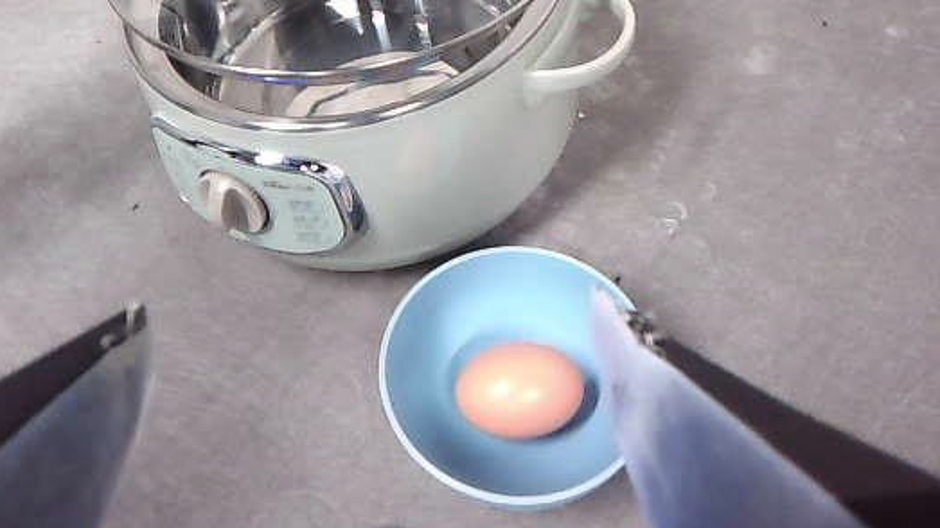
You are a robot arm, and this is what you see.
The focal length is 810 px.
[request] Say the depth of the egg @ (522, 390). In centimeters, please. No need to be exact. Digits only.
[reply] 37
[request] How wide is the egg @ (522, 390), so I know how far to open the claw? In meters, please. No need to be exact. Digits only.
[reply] 0.06
